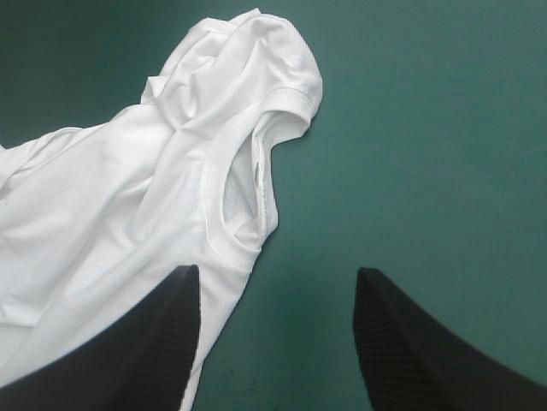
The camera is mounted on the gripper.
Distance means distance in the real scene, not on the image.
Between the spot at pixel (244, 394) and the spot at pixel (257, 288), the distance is 8.2 centimeters.
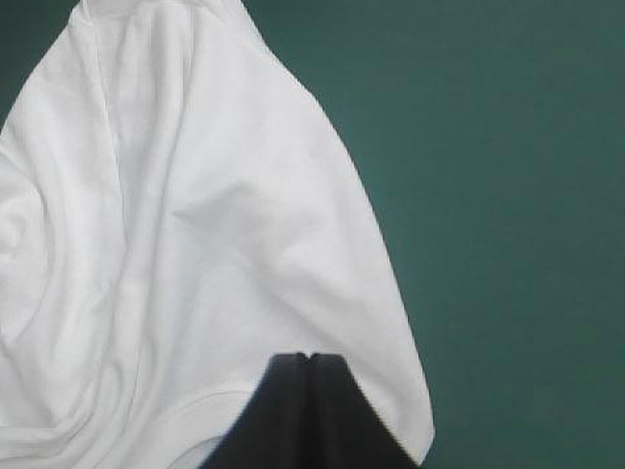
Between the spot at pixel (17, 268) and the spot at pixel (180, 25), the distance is 16.8 centimeters.
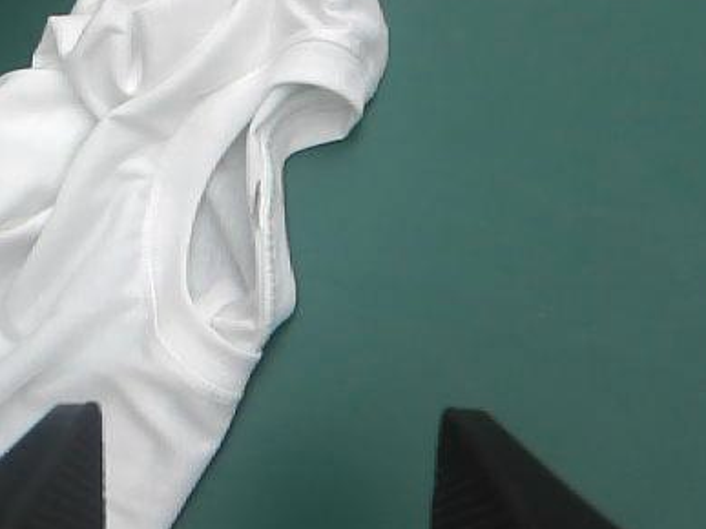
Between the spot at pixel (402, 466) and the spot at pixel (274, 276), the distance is 9.7 centimeters.
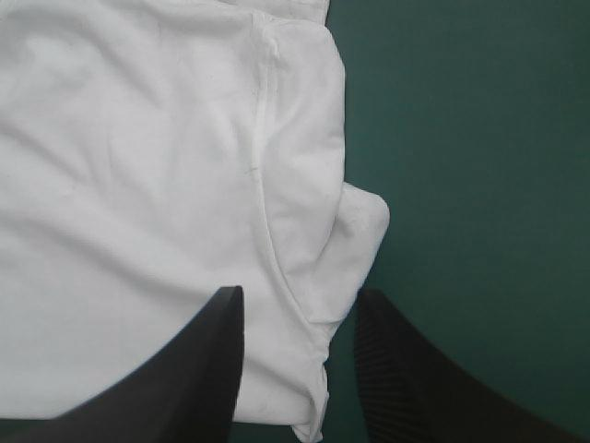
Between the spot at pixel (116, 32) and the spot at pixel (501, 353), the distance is 35.0 centimeters.
